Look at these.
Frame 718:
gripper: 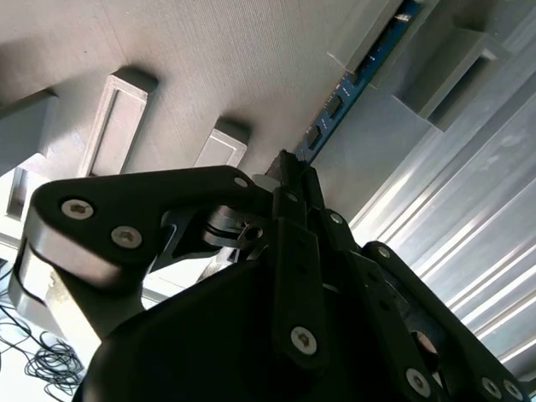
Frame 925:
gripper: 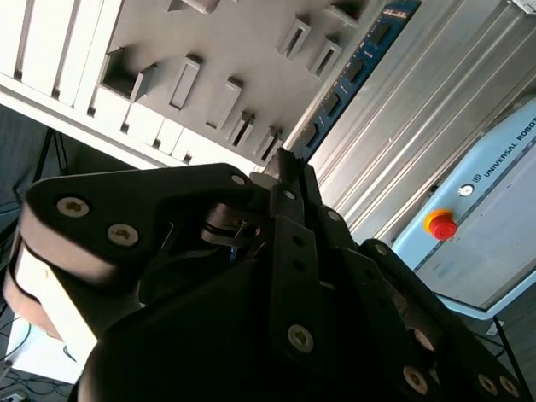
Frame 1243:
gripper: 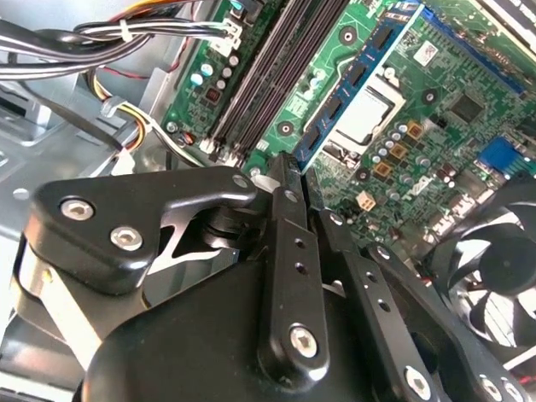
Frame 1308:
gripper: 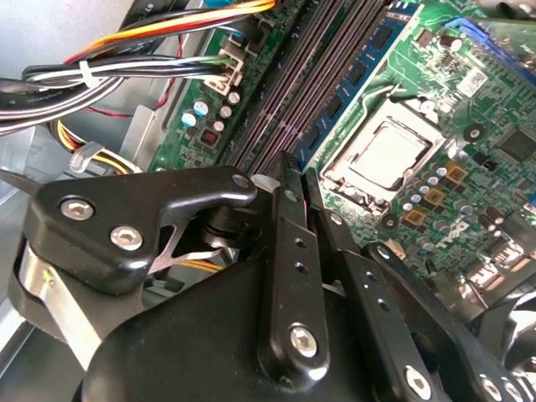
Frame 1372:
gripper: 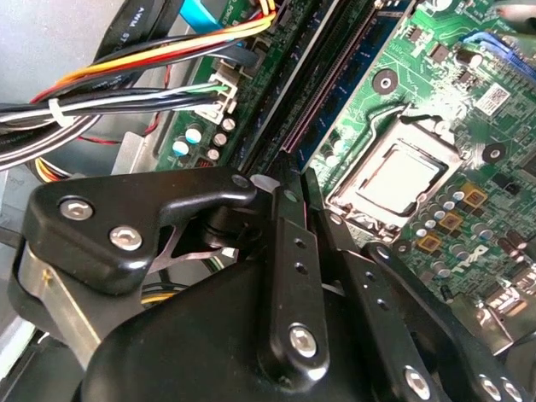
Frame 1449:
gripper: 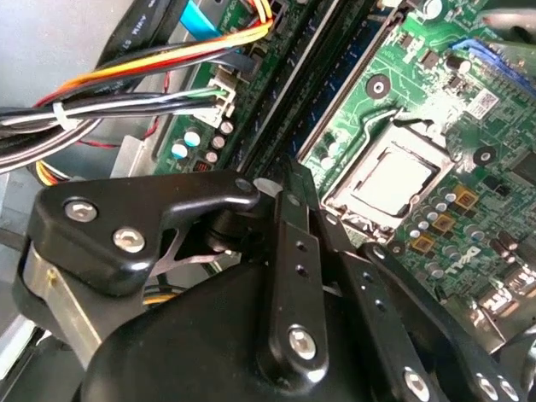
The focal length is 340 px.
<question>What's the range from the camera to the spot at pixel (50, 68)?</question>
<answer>171 mm</answer>
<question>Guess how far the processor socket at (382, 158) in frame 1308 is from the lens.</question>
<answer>199 mm</answer>
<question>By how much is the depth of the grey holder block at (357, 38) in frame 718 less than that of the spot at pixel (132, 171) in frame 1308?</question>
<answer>71 mm</answer>
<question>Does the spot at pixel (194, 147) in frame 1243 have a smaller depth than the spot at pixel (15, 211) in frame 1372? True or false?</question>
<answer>false</answer>
